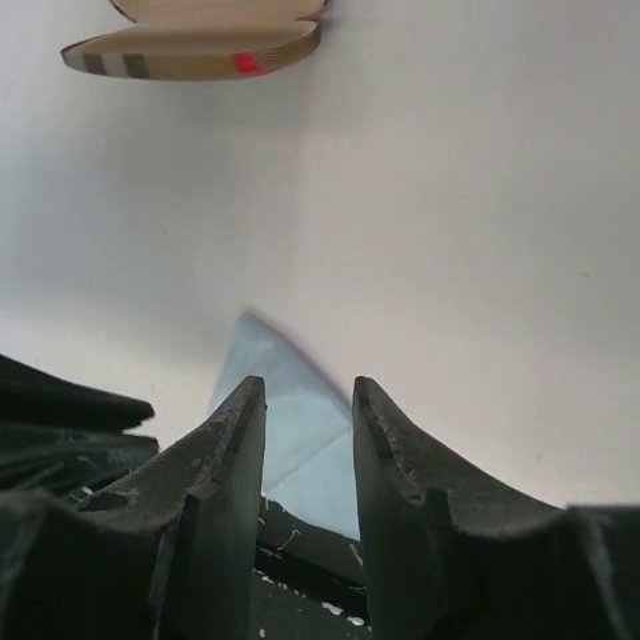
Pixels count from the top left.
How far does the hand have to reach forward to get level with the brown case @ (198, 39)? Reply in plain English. 21.2 cm from the fingertips.
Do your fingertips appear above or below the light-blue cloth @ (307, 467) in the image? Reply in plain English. In the image, the fingertips are above the light-blue cloth @ (307, 467).
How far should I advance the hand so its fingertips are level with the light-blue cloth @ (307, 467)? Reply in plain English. About 4.5 cm along the axis.
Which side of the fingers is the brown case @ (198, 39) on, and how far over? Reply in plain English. Best guess: 5.6 cm to the left.
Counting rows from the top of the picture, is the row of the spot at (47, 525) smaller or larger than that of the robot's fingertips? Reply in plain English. The row number is larger for the spot at (47, 525).
